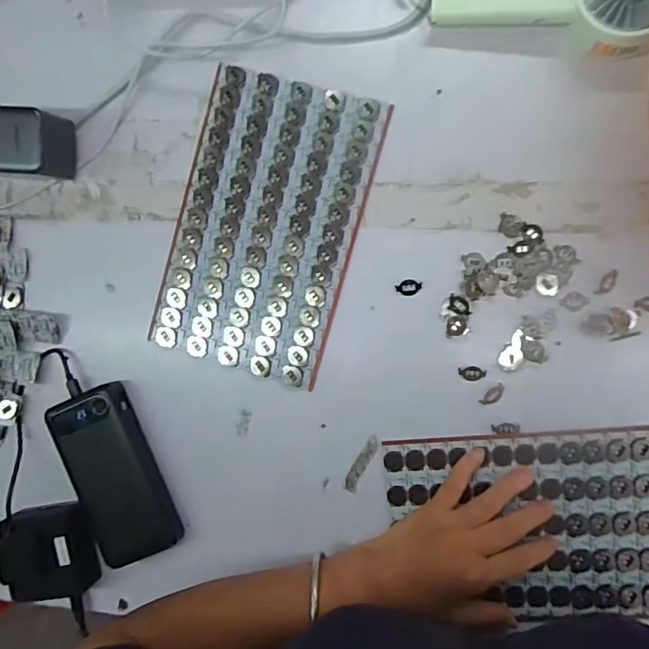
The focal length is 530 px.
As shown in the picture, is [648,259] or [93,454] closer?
[648,259]

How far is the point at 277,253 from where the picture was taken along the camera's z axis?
46.5 centimetres

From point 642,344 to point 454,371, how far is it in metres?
0.15

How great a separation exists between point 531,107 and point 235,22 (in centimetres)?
26.1

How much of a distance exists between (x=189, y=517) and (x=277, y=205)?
290mm

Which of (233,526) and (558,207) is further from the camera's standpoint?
(233,526)

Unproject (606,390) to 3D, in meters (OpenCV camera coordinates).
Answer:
(0.229, 0.053, 0.434)

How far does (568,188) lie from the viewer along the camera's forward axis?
432mm

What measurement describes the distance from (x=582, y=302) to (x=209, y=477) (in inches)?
13.93

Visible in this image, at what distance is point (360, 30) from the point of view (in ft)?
1.47

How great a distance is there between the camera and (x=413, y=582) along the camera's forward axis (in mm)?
411

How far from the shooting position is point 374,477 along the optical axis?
1.517 feet

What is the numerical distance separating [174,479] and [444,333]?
0.27 m

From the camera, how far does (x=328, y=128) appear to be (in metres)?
0.46

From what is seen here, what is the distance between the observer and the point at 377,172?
454 mm

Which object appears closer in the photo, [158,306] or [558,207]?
[558,207]

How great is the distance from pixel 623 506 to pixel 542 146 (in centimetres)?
30.1

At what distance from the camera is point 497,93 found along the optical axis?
43.2 cm

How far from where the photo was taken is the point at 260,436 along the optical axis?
477mm

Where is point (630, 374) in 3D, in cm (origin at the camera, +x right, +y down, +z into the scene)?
(24.8, 4.1, 43.1)

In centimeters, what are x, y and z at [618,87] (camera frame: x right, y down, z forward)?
(22.7, -18.3, 41.2)
